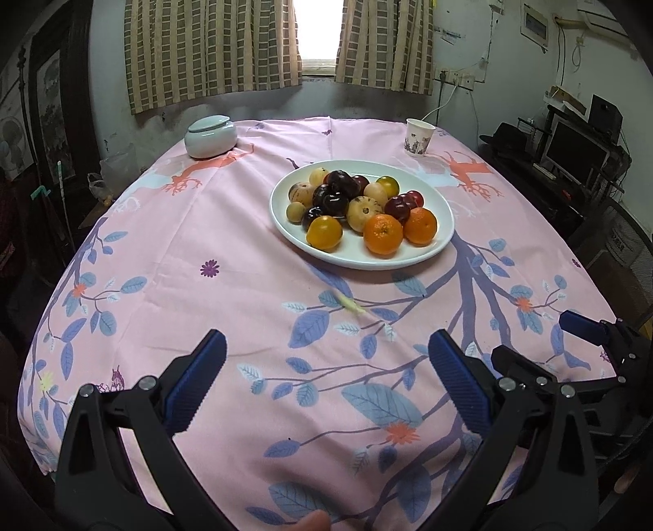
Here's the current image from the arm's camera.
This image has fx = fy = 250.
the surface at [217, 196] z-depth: 0.389 metres
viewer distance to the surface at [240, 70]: 0.796 metres
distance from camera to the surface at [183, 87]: 0.874 metres
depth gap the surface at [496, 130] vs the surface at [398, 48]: 0.258 metres
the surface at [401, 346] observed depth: 0.212 metres
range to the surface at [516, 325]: 0.224 metres
